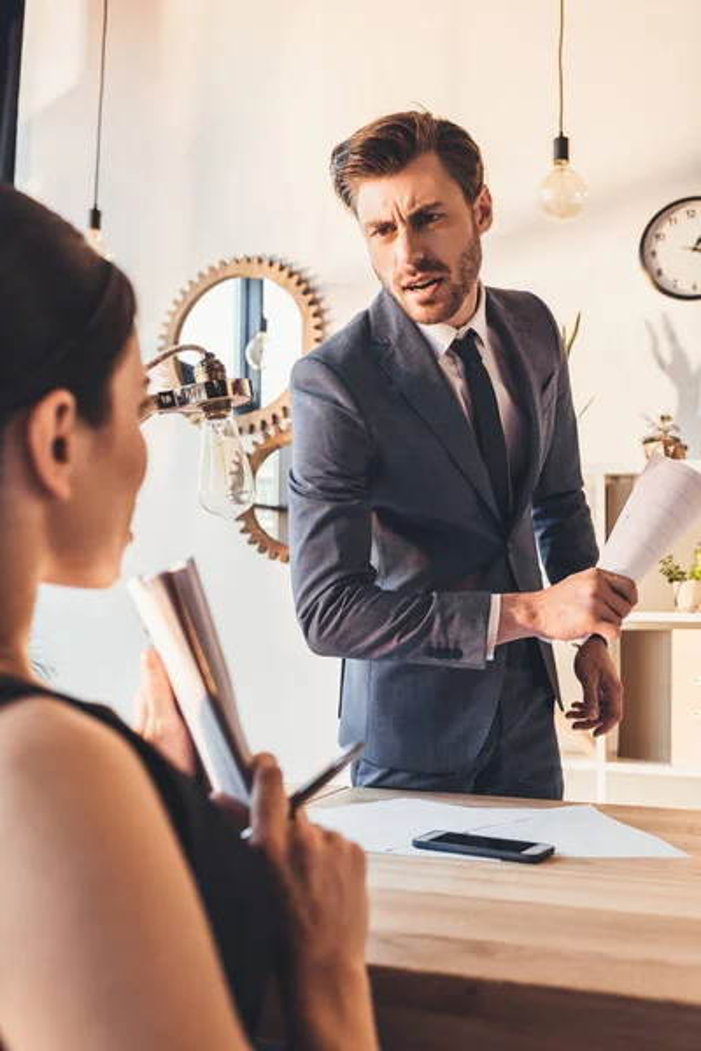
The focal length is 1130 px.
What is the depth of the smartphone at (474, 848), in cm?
120.7
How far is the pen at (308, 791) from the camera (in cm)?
83.3
